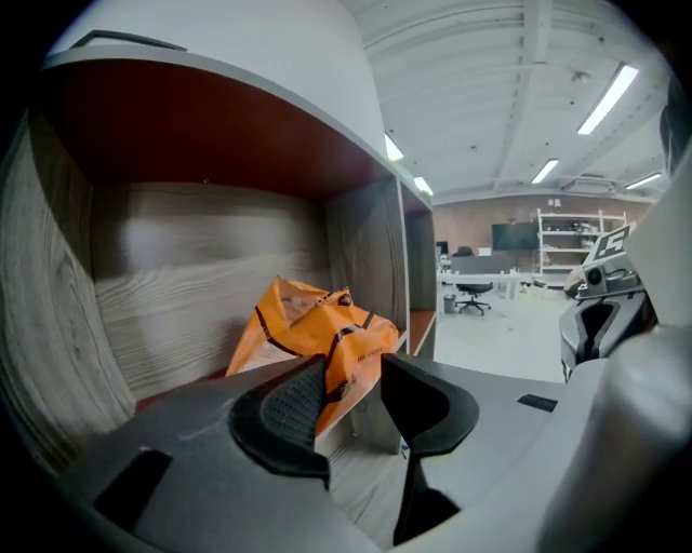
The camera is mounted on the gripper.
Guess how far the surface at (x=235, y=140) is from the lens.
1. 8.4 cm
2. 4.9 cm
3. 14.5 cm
1
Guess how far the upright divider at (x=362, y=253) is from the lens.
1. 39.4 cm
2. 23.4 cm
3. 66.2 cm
2
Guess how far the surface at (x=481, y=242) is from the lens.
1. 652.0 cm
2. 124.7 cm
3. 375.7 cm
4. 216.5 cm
3
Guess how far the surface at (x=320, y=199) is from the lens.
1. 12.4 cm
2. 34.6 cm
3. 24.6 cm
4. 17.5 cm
3
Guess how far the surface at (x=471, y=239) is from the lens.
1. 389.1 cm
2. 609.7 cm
1
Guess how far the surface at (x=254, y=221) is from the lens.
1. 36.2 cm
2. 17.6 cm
2
